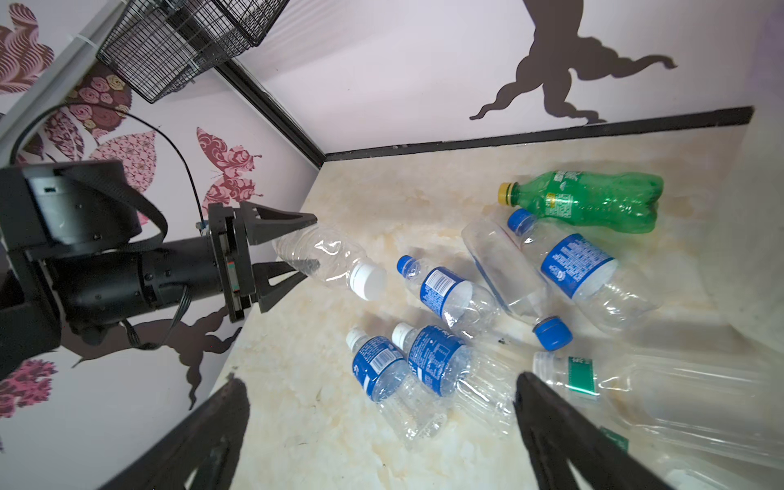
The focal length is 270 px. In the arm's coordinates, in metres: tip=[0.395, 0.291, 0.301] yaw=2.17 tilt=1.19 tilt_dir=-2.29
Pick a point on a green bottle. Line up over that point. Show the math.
Green bottle: at (594, 201)
Spot straight below the gripper: (522, 431)
Error right in the picture: about 0.140 m
Error up in the picture: about 0.188 m
Picture right, in the arm's axes = (cos(yaw), sin(yaw)) = (cos(2.17), sin(2.17)) = (-0.564, 0.826)
Picture up, in the arm's axes = (-sin(yaw), cos(yaw)) = (-0.826, -0.564)
Move = error right * picture right + error up * picture up = 0.140 * (-0.564, 0.826) + 0.188 * (-0.826, -0.564) = (-0.234, 0.010) m
New position = tip + move = (0.395, 0.291) + (-0.234, 0.010) = (0.161, 0.301) m
Distance to move = sqrt((-0.234)^2 + 0.010^2) = 0.234 m
Lined up to begin with (within 0.02 m)? 0.234 >= 0.02, so no
